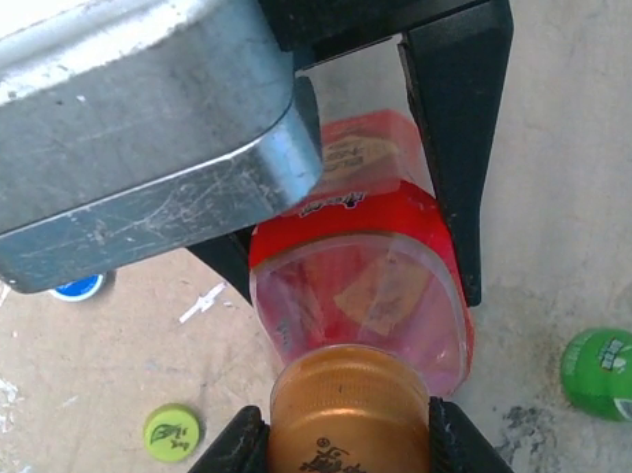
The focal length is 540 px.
> Sorting the orange cap at (348, 440) and the yellow-green cap at (172, 431) by pixel x in descending order, which comes first, the yellow-green cap at (172, 431) or the orange cap at (348, 440)?
The orange cap.
> Would the orange cap at (348, 440) need a longer hook than the yellow-green cap at (172, 431) to pull it in to the camera?
No.
> Suppose the lens is sharp at the distance of the yellow-green cap at (172, 431). Is the orange cap at (348, 440) blurry from being behind the focus or in front of the focus?
In front of the focus.
> If the orange cap at (348, 440) were spun around to face directly away from the green bottle at (623, 376), which side of the picture would it be facing, left or right?
Left.
> Were the green bottle at (623, 376) and the yellow-green cap at (172, 431) swapped, would the camera then see the yellow-green cap at (172, 431) to the right or left of the green bottle at (623, 376)?
Right.
